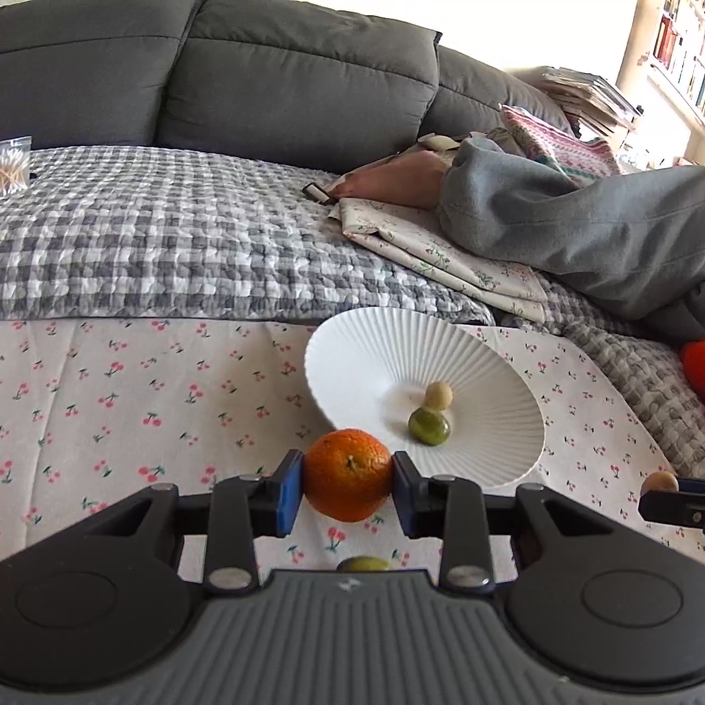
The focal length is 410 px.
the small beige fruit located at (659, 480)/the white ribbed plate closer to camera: small beige fruit
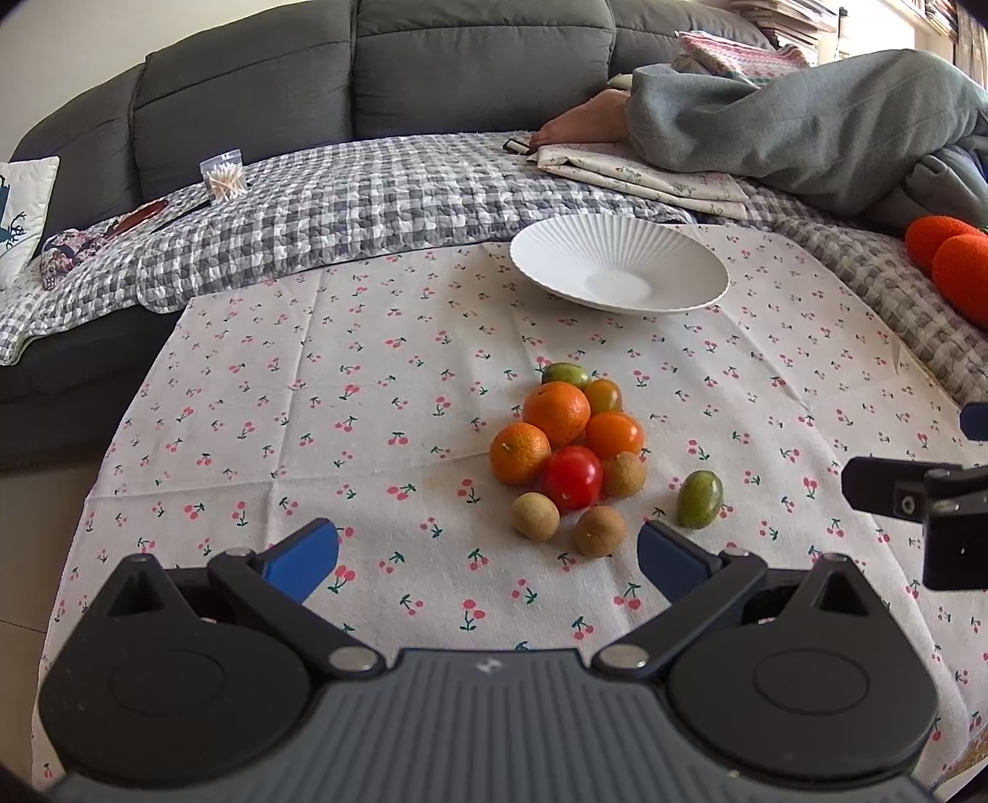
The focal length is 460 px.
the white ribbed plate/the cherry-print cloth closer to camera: cherry-print cloth
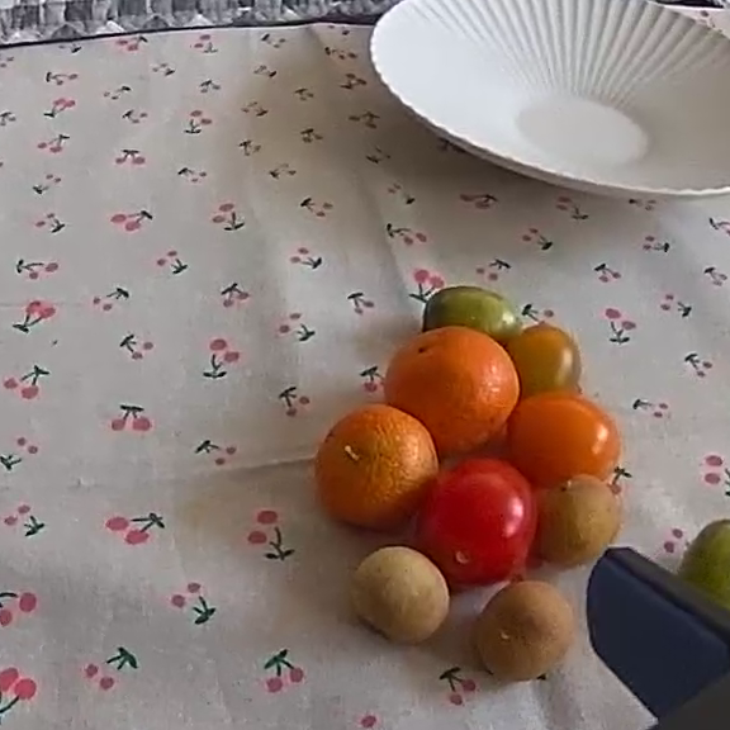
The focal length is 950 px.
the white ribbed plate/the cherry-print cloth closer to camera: cherry-print cloth
